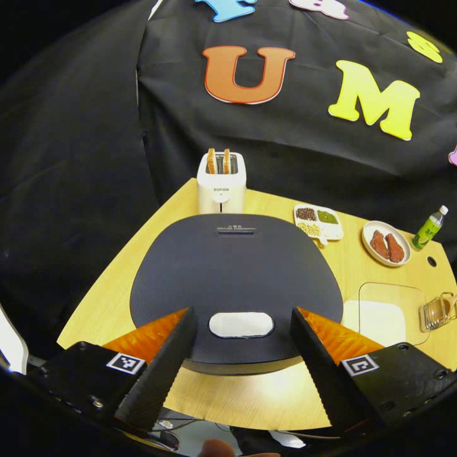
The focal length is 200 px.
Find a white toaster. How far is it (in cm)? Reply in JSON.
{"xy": [221, 184], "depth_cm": 41.9}
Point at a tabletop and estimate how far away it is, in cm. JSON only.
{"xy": [112, 304], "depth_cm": 31.5}
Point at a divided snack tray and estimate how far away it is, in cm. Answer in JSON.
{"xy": [319, 219], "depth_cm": 58.5}
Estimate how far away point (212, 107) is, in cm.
56.3
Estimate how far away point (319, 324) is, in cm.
11.6
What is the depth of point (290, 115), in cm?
55.5
